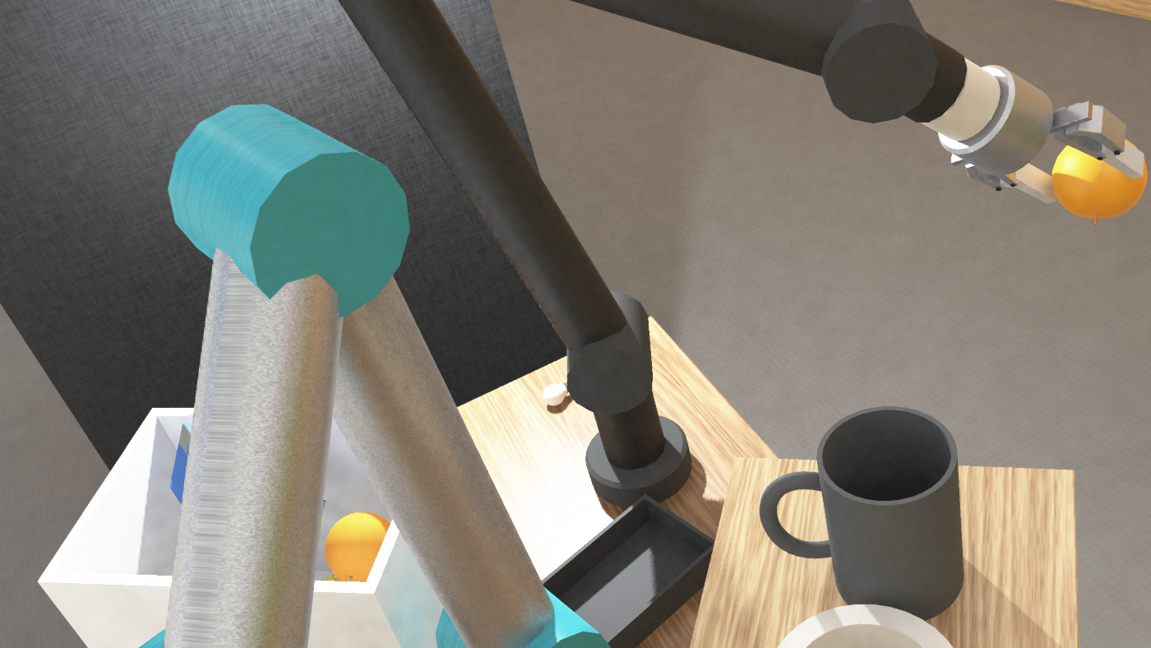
The real-world distance between the tray located at (634,573) and the point at (117,553) is approximately 0.46 meters.
The direct distance between the mug located at (883,535) and the bulb located at (555,393) works out to 0.71 meters.
Seen from the camera, the point at (104,108) lies at a depth of 1.43 meters.
The distance separating the point at (522,79) and the point at (661,594) is roughly 2.85 meters.
From where the picture was taken, the tray located at (634,573) is about 1.15 meters away.
